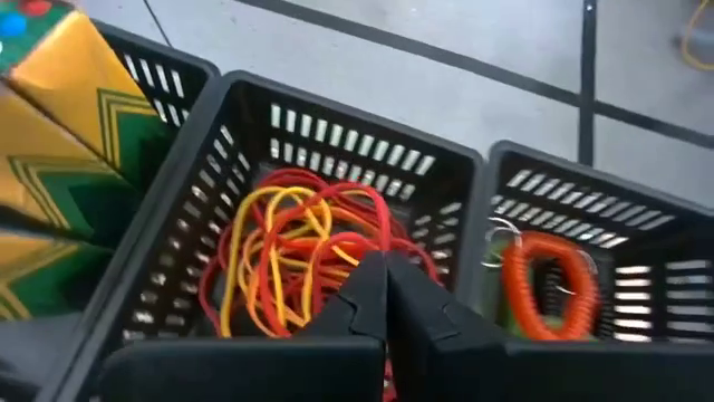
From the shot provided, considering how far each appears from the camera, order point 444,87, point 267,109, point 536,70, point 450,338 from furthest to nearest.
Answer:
point 536,70
point 444,87
point 267,109
point 450,338

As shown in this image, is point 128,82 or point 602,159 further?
point 602,159

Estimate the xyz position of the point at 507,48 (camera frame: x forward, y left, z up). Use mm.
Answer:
(1547, -662, 667)

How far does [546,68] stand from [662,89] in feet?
1.853

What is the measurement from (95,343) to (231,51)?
4.540ft

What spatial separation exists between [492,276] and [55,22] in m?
0.189

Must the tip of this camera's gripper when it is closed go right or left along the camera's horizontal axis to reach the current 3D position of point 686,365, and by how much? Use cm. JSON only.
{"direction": "right", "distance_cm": 2.1}

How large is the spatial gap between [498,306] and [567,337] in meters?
0.032

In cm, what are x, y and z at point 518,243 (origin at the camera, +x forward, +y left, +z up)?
(17.3, -7.9, -2.0)

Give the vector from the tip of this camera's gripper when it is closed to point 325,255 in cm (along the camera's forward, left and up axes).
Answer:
(4.8, 2.3, -0.4)

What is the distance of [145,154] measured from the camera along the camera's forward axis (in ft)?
0.486

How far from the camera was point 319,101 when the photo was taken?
146mm

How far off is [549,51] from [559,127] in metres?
0.399

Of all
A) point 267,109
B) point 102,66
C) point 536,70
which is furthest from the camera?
point 536,70

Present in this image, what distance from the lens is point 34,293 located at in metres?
0.116

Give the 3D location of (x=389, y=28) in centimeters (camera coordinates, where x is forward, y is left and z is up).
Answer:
(148.4, -14.9, 72.1)

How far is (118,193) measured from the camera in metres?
0.145

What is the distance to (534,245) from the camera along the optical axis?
176 millimetres

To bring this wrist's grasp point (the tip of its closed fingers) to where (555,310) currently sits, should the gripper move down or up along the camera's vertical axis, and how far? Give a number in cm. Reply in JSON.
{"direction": "down", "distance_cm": 3.3}

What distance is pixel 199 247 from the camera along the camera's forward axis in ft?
0.494

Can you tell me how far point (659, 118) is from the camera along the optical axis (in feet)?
5.070

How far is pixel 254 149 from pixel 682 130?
6.592ft

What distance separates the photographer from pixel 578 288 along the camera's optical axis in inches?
6.62

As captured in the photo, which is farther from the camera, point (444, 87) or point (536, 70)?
point (536, 70)

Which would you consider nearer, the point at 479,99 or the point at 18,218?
the point at 18,218

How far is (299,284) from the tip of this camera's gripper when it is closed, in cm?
5.9

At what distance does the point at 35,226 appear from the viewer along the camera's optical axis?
113 mm
